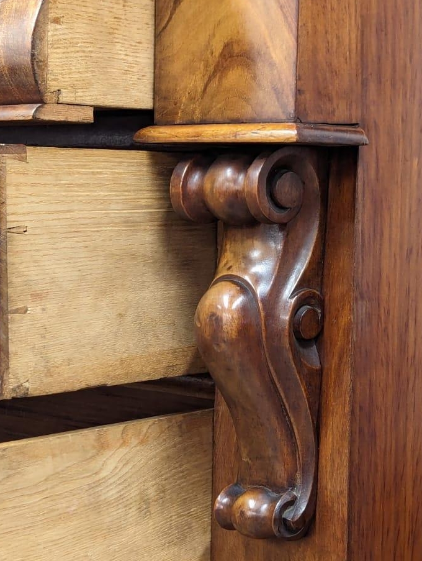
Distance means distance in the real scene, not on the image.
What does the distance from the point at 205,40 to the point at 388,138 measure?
0.44 feet

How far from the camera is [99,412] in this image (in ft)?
3.31

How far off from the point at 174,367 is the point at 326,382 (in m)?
0.10

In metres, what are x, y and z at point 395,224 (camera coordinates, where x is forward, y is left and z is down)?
(0.77, -0.12, -0.04)

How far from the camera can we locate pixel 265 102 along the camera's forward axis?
70cm

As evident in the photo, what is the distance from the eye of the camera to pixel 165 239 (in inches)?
30.6

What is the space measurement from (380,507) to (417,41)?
1.01ft

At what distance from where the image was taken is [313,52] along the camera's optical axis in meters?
0.70

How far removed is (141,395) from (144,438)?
211 millimetres

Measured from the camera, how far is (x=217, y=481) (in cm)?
81

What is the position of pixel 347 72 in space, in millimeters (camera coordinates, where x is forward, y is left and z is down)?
(730, -83, -126)

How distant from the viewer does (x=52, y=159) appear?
695mm

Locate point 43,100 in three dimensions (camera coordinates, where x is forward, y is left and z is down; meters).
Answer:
(0.70, 0.10, -0.10)

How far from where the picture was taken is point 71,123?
869 millimetres

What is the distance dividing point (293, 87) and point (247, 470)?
0.25 meters

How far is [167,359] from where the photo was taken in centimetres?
78

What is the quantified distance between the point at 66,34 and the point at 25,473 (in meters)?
0.26

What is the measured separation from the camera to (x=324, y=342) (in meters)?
0.76
